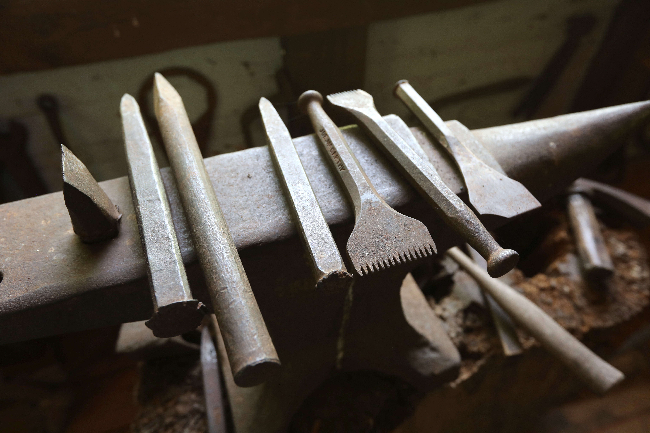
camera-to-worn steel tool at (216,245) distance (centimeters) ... 31.3
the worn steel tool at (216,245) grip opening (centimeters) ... 2.5
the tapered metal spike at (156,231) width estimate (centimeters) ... 2.3
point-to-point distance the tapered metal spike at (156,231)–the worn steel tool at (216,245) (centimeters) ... 4.7
